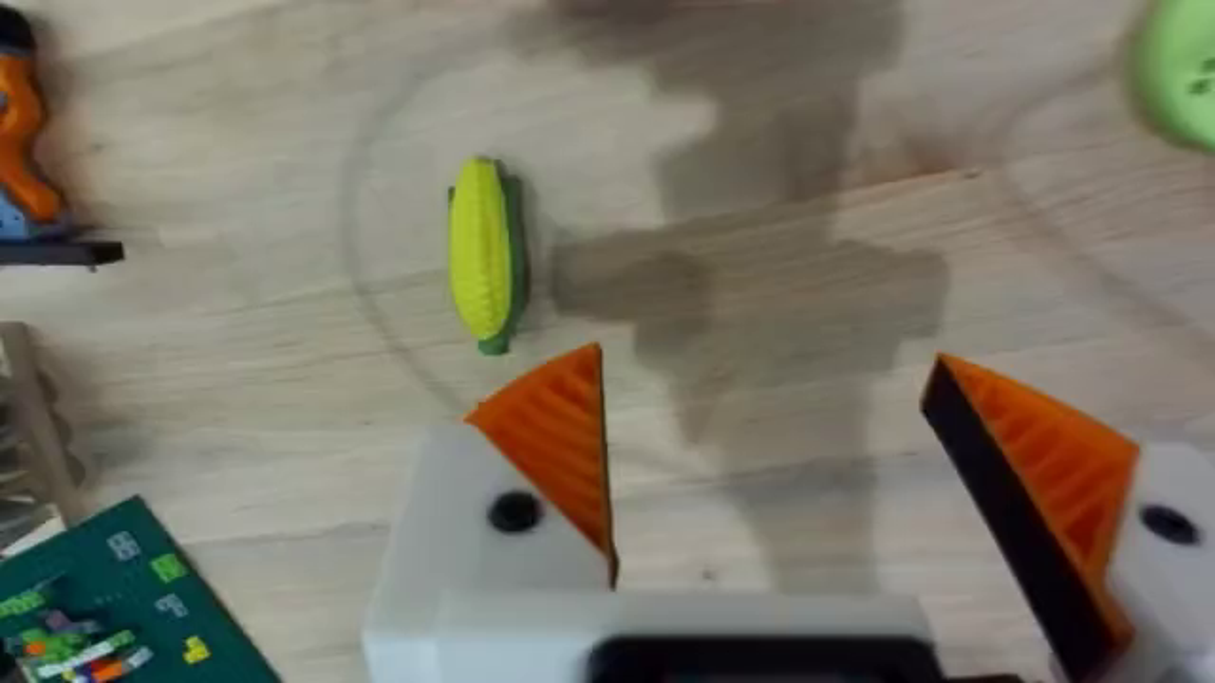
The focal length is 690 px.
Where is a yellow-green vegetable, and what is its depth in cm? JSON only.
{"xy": [483, 251], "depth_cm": 32.0}
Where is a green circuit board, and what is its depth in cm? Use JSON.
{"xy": [114, 608], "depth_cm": 44.0}
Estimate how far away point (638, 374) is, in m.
0.36
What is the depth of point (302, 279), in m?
0.37
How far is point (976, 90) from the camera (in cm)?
30.6
